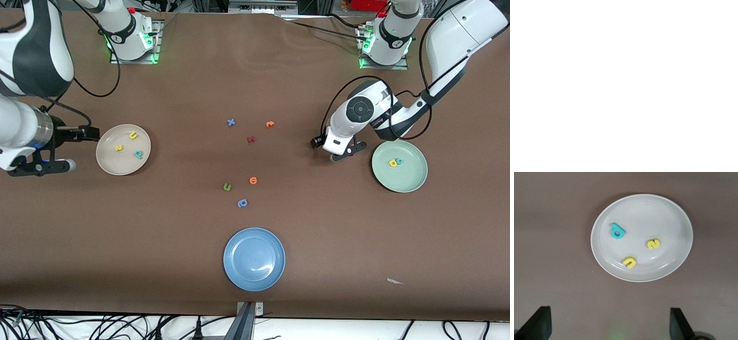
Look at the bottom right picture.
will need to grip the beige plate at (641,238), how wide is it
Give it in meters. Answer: 0.198 m.
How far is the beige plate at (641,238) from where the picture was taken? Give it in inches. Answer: 16.2 in.
